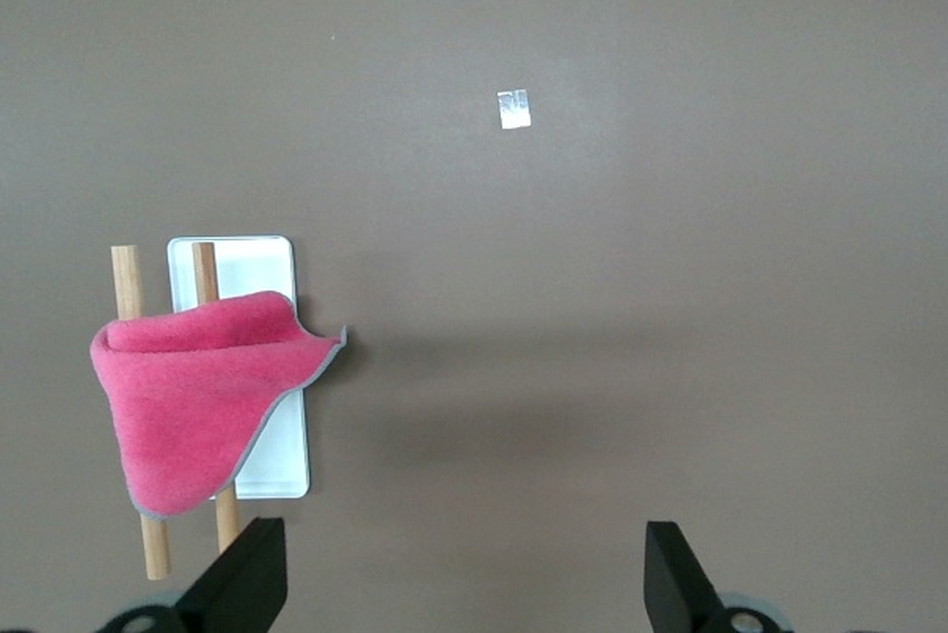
(1) In the image, to move the cloth seen at (193, 380) to the white tray seen at (256, 263), is the direction down or up?
Solution: up
(2) Which sideways direction is away from the white tray seen at (256, 263) for the gripper, left or right?
Solution: right
(3) with the cloth seen at (193, 380) stationary, does the gripper need to move left to line up with it? Write 1 for yes and 0 for no.
Solution: 1
